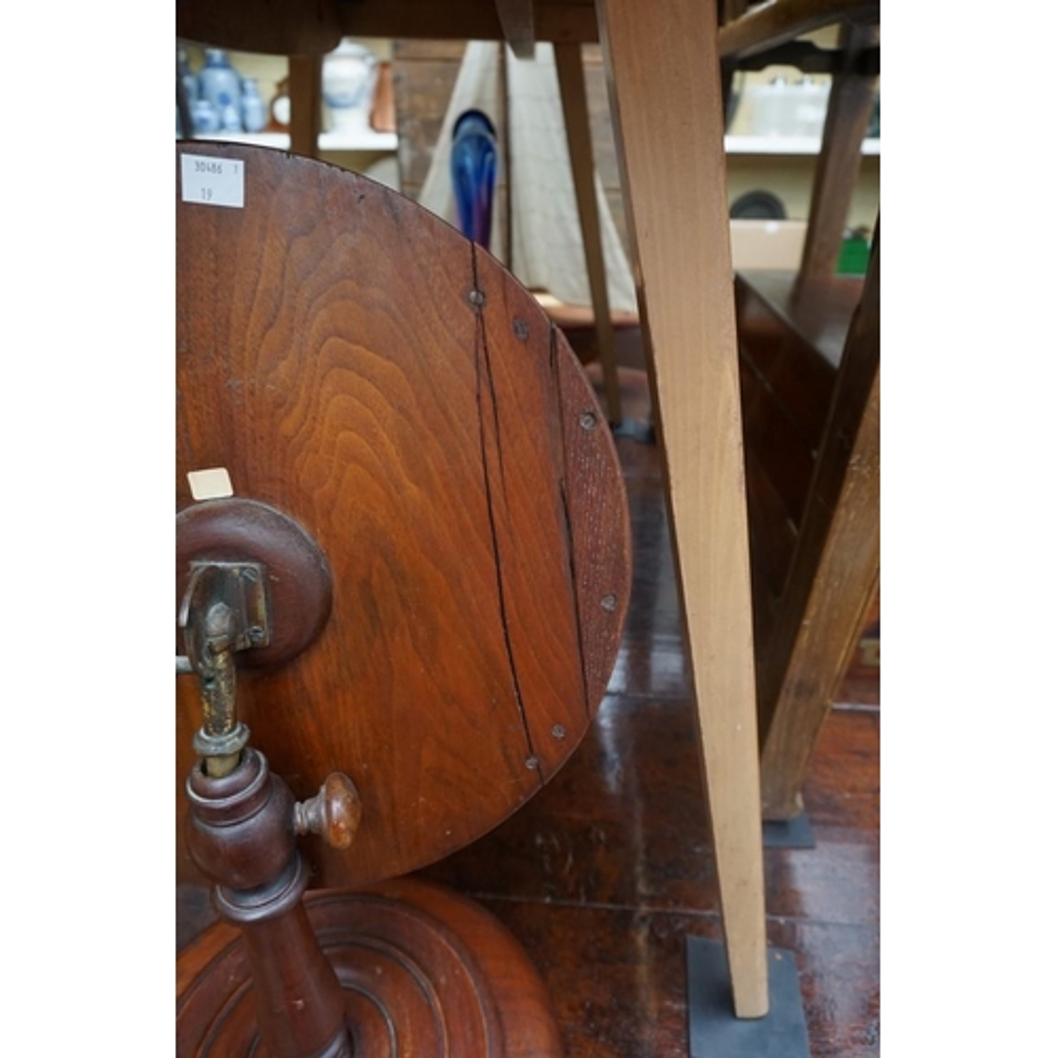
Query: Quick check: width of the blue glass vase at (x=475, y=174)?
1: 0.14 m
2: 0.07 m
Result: 2
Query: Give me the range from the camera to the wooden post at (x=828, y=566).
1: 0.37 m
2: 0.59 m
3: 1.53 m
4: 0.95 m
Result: 4
